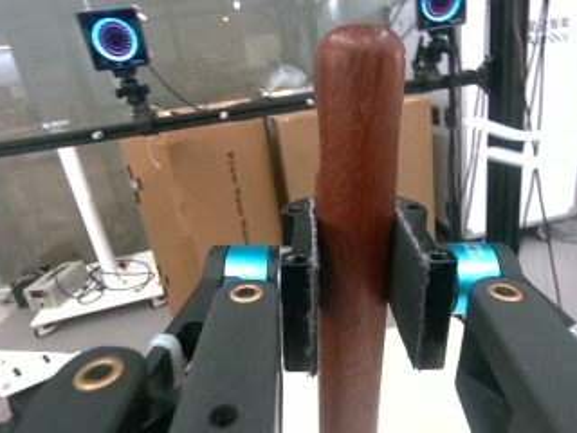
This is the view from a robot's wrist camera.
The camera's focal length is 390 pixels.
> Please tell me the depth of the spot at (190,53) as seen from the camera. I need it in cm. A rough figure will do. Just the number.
233
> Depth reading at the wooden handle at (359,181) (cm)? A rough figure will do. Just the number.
9
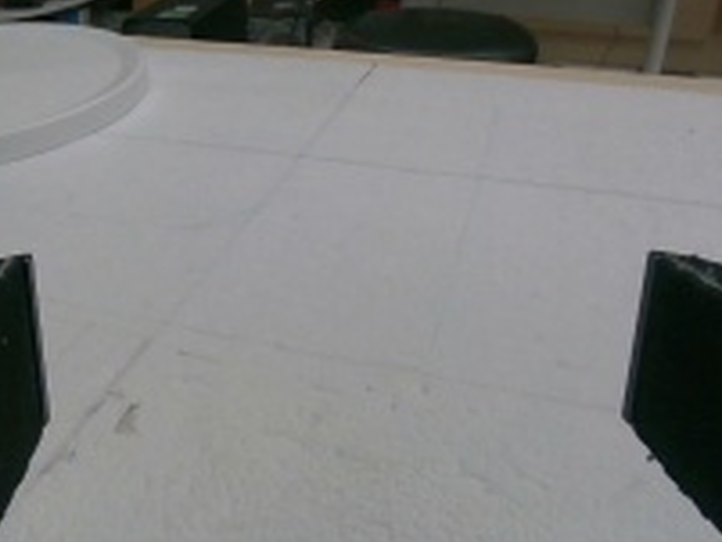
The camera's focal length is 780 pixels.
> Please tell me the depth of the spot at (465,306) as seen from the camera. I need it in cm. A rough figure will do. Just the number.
24
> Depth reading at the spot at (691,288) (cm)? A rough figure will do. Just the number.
10
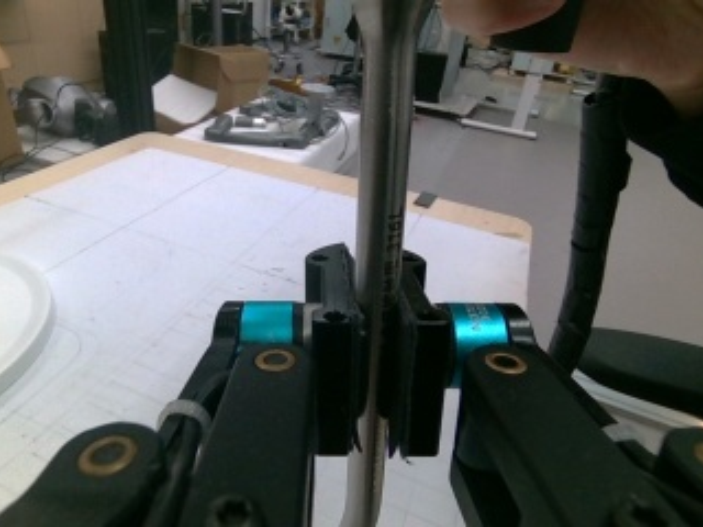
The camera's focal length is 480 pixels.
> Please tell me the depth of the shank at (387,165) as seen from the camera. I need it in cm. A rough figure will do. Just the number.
8
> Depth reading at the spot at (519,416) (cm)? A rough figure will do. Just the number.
6
